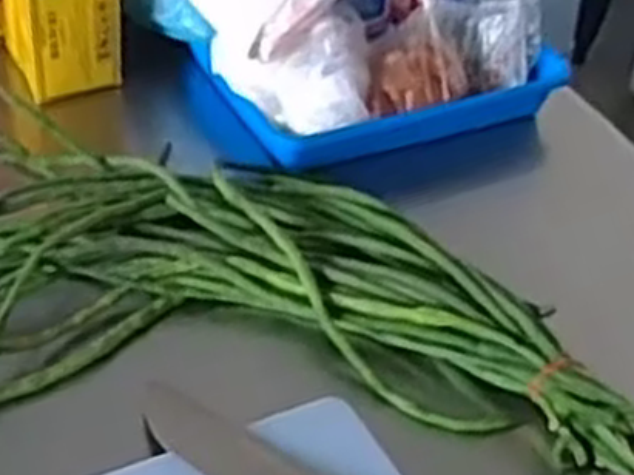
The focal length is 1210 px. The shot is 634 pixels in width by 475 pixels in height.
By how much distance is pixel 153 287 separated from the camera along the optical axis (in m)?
0.733

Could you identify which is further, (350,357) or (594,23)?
(594,23)

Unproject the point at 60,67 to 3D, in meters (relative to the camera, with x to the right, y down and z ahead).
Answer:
(-0.187, -0.125, 0.871)

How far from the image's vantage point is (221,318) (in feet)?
2.467

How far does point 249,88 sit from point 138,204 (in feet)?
0.384

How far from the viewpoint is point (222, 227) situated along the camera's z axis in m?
0.757

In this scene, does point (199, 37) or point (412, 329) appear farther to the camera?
point (199, 37)

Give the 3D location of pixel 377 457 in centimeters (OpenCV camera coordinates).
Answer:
(3.1, 11.5, 64.0)

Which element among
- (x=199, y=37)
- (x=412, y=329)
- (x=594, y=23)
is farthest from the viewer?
(x=594, y=23)

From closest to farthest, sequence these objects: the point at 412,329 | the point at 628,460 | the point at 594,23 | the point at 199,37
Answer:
the point at 628,460, the point at 412,329, the point at 199,37, the point at 594,23

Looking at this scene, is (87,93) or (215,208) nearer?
(215,208)

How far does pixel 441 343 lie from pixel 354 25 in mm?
271

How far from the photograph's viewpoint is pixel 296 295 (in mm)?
723

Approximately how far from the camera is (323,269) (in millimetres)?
745

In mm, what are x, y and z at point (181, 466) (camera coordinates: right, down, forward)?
(-68, 115, 602)

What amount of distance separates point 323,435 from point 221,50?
1.032ft

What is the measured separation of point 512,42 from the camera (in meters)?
0.899

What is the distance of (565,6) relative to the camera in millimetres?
2786

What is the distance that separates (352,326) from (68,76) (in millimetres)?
312

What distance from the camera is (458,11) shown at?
89.7cm

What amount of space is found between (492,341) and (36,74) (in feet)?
1.306

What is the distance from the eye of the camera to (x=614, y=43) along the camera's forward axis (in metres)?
2.491

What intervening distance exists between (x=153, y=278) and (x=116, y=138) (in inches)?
8.55
